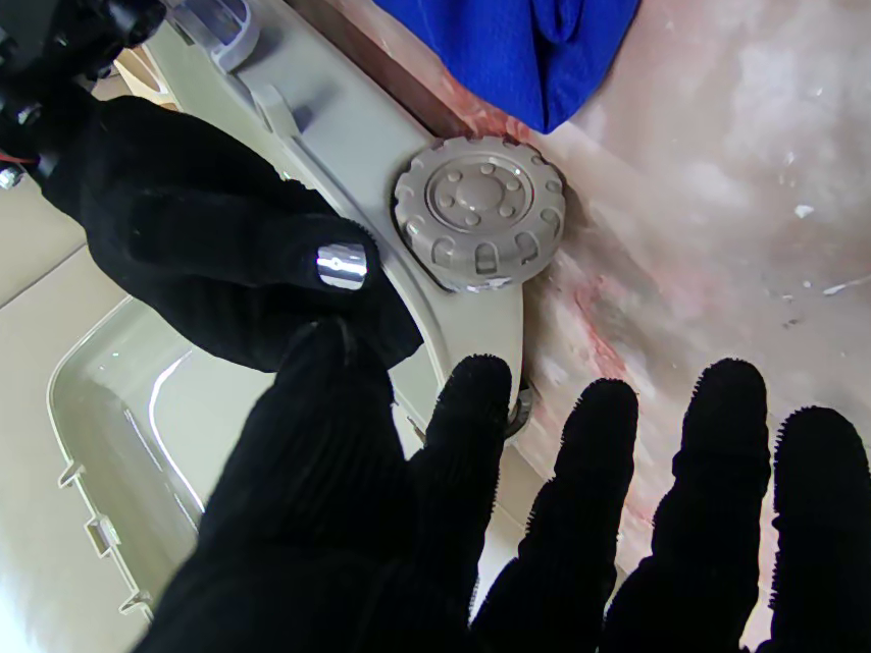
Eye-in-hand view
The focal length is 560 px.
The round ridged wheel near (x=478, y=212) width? Roughly 5.6 cm
